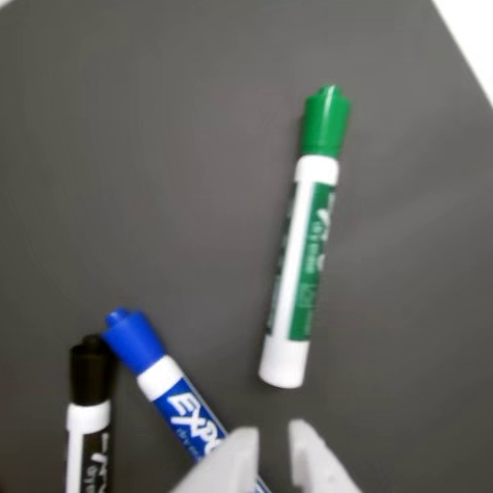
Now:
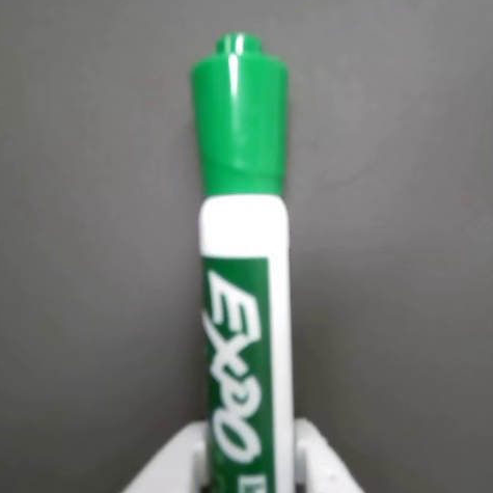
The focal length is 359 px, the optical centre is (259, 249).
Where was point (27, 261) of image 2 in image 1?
[203, 177]
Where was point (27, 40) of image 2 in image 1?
[226, 59]
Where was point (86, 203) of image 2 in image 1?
[242, 150]
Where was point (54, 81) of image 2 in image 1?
[238, 83]
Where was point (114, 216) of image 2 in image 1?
[256, 159]
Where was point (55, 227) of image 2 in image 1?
[222, 161]
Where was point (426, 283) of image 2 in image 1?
[415, 216]
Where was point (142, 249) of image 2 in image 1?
[268, 179]
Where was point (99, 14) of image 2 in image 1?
[268, 53]
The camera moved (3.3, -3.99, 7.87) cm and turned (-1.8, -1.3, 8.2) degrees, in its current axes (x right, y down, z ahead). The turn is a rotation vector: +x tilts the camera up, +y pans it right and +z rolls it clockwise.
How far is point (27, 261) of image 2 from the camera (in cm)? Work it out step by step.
Same point in image 1: (203, 177)
Lens distortion: small
Corrected for the turn = (203, 177) rotated by (1.8, 1.3, -8.2) degrees = (200, 174)
Shift in x = 200 - 27 = 173 px
Pixels from centre = 200 - 259 = -59 px
Depth = (focal length * move right - pixels from centre * move ahead) / shift = (359 * 3.3 - (-59) * 7.87) / 173 = (1184.7 - (-464.33)) / 173 = 1649.03 / 173 = 9.5 cm
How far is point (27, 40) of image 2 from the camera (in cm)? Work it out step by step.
Same point in image 1: (226, 59)
Lens distortion: small
Corrected for the turn = (226, 59) rotated by (1.8, 1.3, -8.2) degrees = (206, 51)
Shift in x = 206 - 27 = 179 px
Pixels from centre = 206 - 259 = -53 px
Depth = (focal length * move right - pixels from centre * move ahead) / shift = (359 * 3.3 - (-53) * 7.87) / 179 = (1184.7 - (-417.11)) / 179 = 1601.81 / 179 = 8.9 cm
